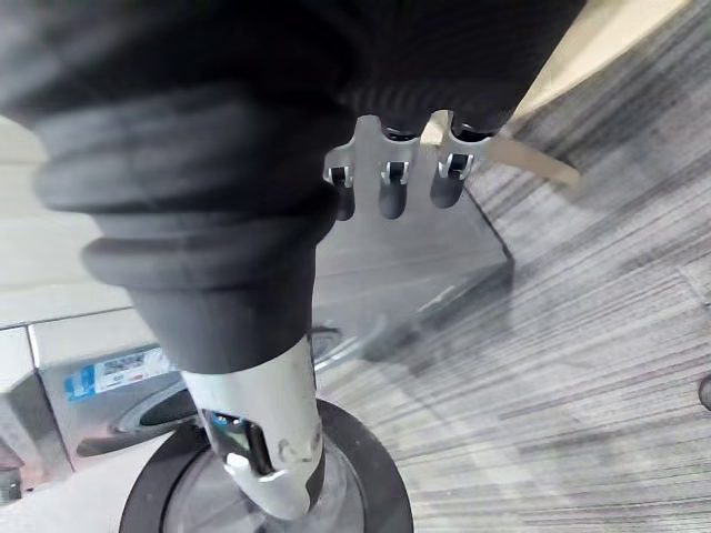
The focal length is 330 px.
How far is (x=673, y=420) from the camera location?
502 millimetres

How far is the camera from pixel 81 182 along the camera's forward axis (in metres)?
0.04

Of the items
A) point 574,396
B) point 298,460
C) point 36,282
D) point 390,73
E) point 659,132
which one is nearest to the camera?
point 390,73

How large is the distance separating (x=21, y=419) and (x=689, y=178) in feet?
2.44

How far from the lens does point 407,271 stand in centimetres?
44.7

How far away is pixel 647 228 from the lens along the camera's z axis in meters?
0.49

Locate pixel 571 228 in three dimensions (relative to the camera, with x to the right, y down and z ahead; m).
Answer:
(0.372, -0.087, 0.556)

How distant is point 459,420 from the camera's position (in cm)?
77.7

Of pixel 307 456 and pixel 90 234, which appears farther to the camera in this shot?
pixel 90 234

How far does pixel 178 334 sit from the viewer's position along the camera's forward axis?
5.9cm

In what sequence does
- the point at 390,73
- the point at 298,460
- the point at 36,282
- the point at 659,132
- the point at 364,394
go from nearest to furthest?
the point at 390,73 → the point at 298,460 → the point at 36,282 → the point at 659,132 → the point at 364,394

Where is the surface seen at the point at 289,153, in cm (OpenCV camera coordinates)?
(-0.8, -1.7, 4.6)

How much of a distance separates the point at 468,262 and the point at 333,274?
278 millimetres

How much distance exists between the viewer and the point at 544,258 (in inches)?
23.37

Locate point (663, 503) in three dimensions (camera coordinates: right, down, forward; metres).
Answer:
(0.510, 0.359, 0.526)

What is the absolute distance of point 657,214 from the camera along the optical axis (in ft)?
1.57

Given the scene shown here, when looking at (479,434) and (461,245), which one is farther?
(479,434)

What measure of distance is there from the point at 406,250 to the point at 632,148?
14.42 inches

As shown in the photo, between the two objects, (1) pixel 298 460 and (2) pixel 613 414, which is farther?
(2) pixel 613 414

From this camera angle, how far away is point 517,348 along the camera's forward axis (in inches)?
25.73

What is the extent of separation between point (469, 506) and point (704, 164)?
800 millimetres

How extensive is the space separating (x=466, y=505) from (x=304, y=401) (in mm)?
938

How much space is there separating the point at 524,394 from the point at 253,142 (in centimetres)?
75.5
